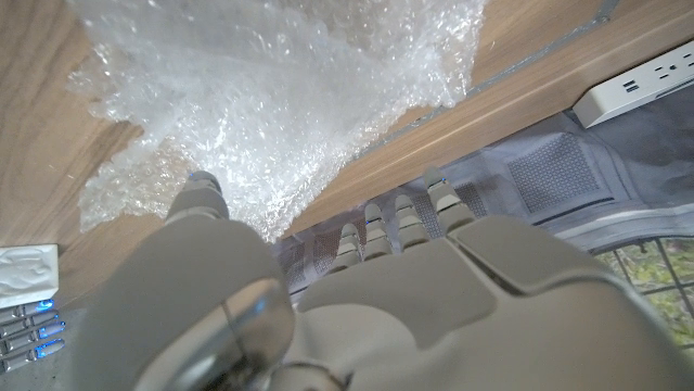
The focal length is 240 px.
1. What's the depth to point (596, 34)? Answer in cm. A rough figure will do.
25 cm
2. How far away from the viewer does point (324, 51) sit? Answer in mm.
147 mm
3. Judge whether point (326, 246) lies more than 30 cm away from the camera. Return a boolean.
True
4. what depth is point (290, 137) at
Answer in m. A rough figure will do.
0.20 m
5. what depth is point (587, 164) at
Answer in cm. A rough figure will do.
42 cm
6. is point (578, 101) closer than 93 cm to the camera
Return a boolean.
True
